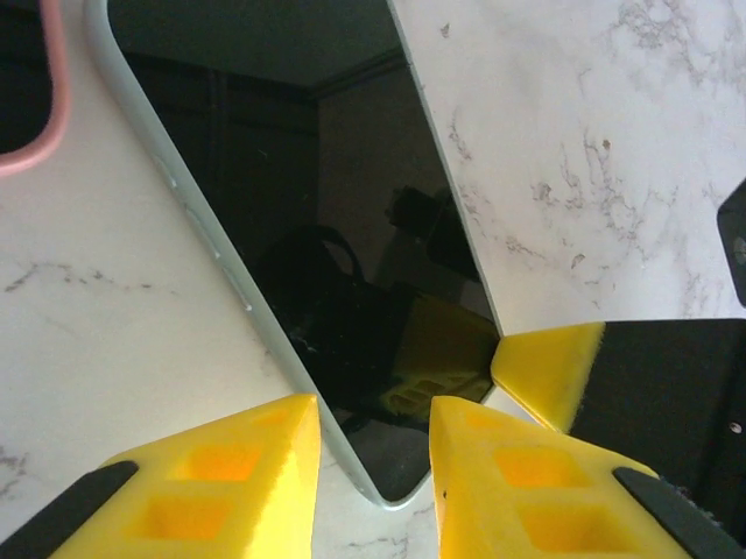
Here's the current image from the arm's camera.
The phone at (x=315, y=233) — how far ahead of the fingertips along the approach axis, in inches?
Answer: 1.5 in
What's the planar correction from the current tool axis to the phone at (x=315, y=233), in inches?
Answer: 0.6 in left and 1.0 in up
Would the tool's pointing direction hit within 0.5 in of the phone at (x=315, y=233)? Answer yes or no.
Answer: no
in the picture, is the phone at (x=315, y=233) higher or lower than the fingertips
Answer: higher
